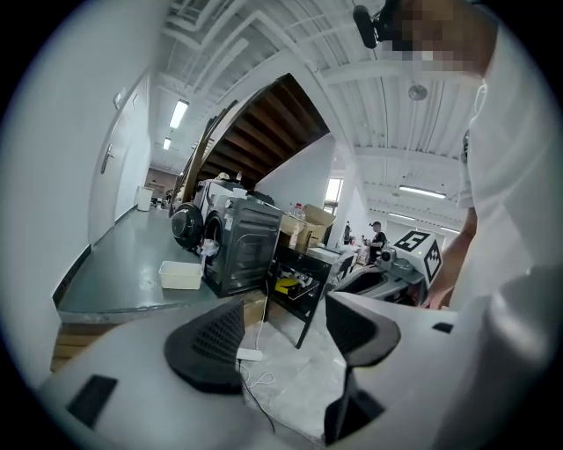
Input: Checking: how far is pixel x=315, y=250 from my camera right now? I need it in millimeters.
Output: It's roughly 1316 mm from the lens.
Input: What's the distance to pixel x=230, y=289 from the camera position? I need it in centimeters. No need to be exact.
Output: 104 cm, roughly.
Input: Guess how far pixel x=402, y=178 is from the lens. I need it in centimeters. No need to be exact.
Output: The camera is 260 cm from pixel x=402, y=178.
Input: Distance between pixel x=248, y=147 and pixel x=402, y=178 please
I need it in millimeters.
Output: Approximately 3669 mm.
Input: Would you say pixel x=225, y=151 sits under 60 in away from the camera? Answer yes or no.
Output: no
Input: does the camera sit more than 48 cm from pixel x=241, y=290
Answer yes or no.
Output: yes
